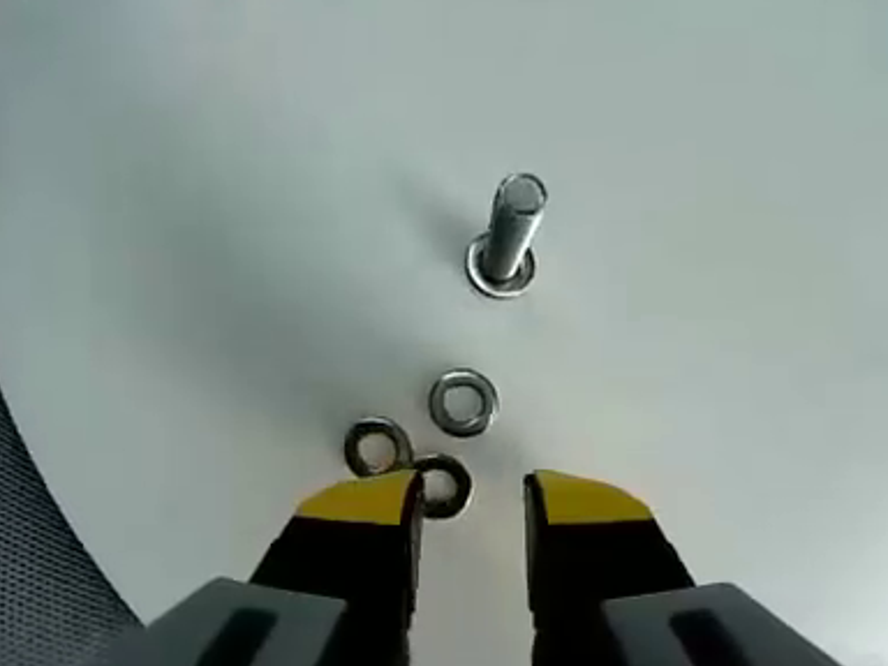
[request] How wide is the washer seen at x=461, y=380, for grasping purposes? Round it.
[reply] 0.02 m
